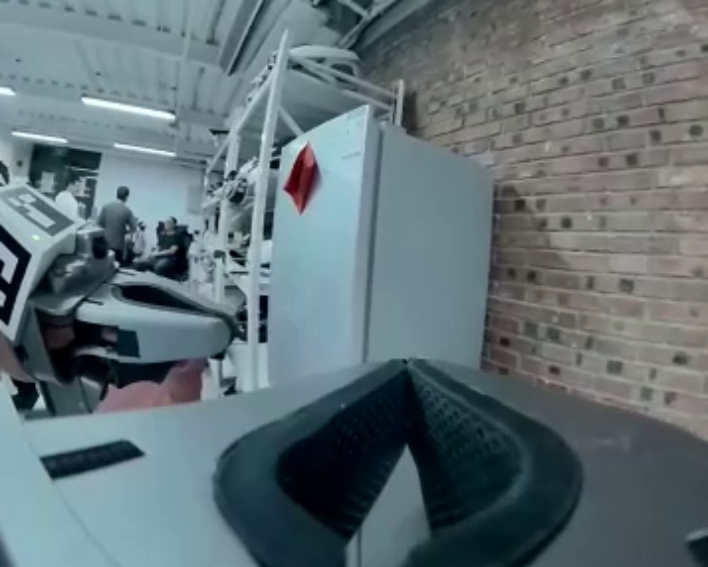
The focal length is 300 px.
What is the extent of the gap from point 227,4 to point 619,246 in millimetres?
2942

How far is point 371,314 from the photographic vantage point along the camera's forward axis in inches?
27.13

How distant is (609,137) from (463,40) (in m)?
0.83

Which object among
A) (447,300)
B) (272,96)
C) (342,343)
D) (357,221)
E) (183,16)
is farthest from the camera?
(183,16)

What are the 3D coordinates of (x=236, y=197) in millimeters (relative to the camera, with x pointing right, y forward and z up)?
(-516, 1253, 356)

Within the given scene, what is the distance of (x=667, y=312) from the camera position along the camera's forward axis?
0.55 metres

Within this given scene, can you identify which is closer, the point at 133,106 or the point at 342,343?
the point at 342,343

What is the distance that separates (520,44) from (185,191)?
631.4 centimetres

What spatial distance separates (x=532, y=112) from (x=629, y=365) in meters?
0.88

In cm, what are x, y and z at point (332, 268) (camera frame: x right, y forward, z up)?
(-5.1, 70.4, 3.3)

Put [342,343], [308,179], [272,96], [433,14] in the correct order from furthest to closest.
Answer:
[433,14] > [272,96] > [308,179] > [342,343]

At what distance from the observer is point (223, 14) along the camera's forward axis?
71.65 inches

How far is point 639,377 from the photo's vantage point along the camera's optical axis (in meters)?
0.62

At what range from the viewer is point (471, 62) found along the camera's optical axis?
0.99 m

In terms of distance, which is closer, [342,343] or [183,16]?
[342,343]

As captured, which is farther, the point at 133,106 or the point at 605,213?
the point at 133,106

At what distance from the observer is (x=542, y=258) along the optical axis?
2.787 feet

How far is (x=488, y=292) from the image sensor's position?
1.03 meters

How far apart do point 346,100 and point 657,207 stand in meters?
1.28

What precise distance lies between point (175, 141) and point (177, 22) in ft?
10.15

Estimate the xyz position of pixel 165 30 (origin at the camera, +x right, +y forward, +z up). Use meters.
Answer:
(-1.887, 2.015, 2.202)

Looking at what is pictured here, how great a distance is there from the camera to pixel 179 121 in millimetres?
3571

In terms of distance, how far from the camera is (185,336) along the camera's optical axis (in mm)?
193
